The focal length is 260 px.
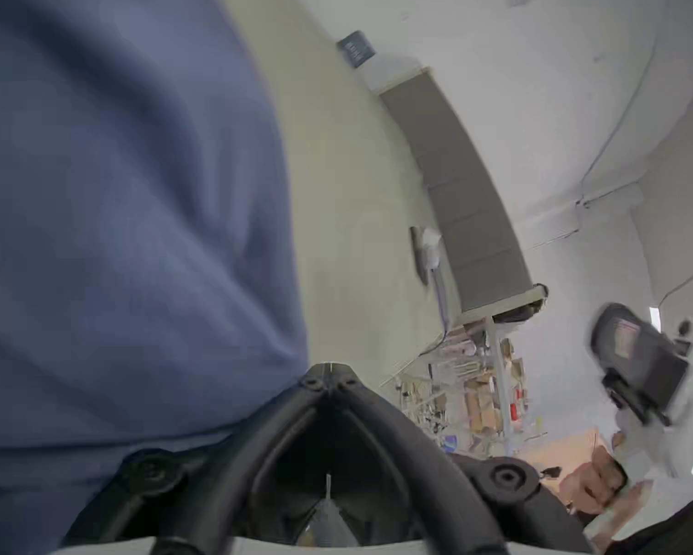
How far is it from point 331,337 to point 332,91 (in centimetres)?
49.4

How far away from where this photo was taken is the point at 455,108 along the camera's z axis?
137.6 centimetres

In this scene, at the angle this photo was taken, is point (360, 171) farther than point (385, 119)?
No

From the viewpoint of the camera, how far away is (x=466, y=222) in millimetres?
886

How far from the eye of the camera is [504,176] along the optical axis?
245.7cm

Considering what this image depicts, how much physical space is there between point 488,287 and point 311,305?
0.819 m

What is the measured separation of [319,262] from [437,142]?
98.9cm

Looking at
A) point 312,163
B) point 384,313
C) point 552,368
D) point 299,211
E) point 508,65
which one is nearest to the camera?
point 299,211

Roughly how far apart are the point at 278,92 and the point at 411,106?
3.377 ft

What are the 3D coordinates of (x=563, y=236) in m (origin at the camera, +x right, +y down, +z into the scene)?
(4.652, -0.760, 4.247)

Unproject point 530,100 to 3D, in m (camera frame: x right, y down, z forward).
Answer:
(1.398, -1.276, 1.313)

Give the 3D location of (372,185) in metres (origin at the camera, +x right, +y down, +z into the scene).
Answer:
(0.048, -0.168, 0.454)

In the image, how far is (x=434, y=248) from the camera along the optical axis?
74.4 centimetres

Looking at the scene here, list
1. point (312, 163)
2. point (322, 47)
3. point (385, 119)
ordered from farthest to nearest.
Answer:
1. point (385, 119)
2. point (322, 47)
3. point (312, 163)

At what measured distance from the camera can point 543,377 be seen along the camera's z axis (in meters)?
3.972

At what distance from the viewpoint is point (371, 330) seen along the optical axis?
0.304 metres

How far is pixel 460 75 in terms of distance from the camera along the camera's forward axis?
1110mm

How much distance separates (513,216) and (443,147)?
4.008 meters

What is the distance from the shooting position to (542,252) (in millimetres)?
4502

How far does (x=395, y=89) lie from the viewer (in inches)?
41.86

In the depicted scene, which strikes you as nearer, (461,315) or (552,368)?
(461,315)

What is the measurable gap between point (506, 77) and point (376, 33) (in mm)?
949

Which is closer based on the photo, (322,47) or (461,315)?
(322,47)
